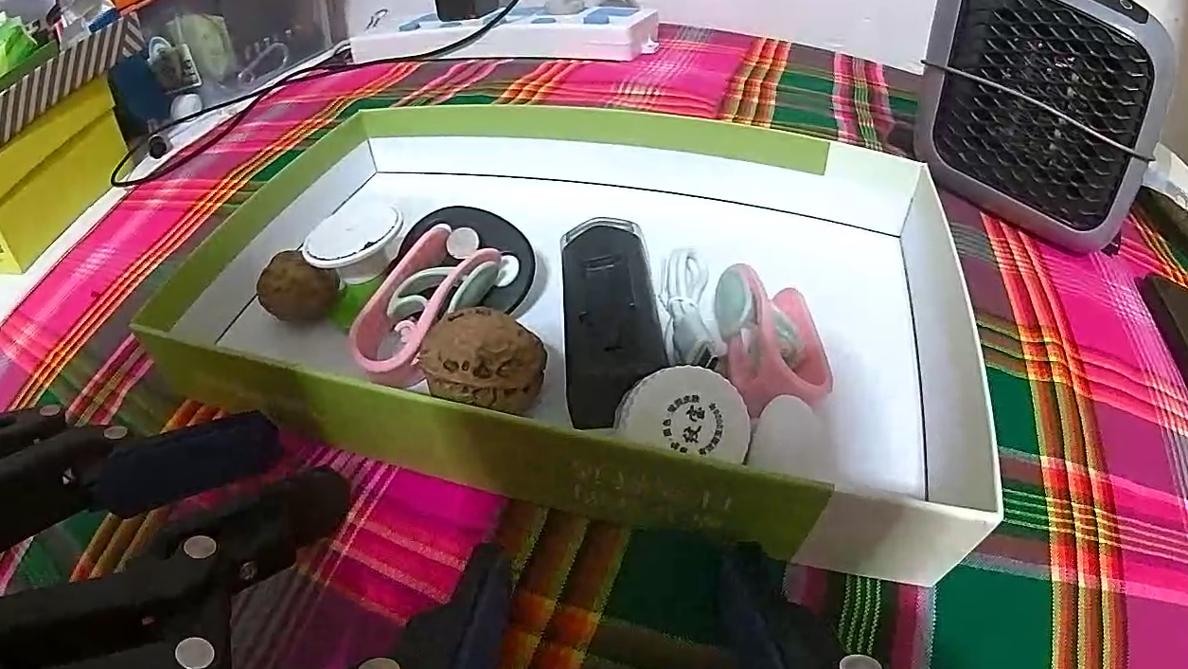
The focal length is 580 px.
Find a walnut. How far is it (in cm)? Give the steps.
Position in the image: (487, 361)
Edge pixels: (422, 343), (544, 370)
Span in the image = sqrt((544 - 422)^2 + (370 - 343)^2) = 125 px
True span: about 3.2 cm
Distance = focal length * true span / span in the image = 580 * 3.2 / 125 = 14.8 cm
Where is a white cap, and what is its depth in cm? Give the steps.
Position in the image: (692, 412)
Edge pixels: (626, 396), (749, 422)
Span in the image = sqrt((749 - 626)^2 + (422 - 396)^2) = 126 px
True span: about 2.6 cm
Distance = focal length * true span / span in the image = 580 * 2.6 / 126 = 12.0 cm
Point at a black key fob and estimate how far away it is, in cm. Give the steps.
Position in the image: (613, 335)
Edge pixels: (564, 324), (658, 321)
Span in the image = sqrt((658 - 564)^2 + (324 - 321)^2) = 94 px
True span: about 2.5 cm
Distance = focal length * true span / span in the image = 580 * 2.5 / 94 = 15.4 cm
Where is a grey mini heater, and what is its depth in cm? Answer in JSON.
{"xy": [1050, 74], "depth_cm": 16.3}
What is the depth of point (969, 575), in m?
0.121
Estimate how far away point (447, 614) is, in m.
0.092
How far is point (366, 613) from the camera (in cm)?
12.2
